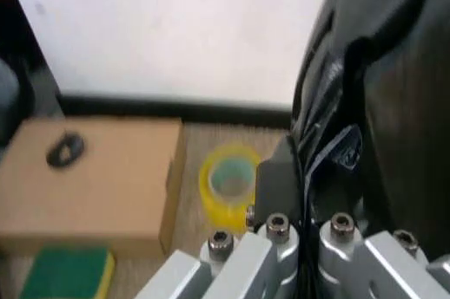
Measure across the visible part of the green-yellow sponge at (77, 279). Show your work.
True span ≈ 11.5 cm
Opposite edges: (27, 279), (110, 280)
Span in the image = √((110 − 27)² + (280 − 279)²) = 83 px
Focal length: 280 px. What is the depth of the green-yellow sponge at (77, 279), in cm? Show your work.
Distance = focal length × true span ÷ span in the image = 280 × 11.5 ÷ 83 = 38.8 cm
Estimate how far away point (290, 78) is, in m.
0.554
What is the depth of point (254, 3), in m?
0.476
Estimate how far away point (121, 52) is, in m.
0.537
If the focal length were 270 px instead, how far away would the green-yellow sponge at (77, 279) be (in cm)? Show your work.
Distance = focal length × true span ÷ span in the image = 270 × 11.5 ÷ 83 = 37.4 cm
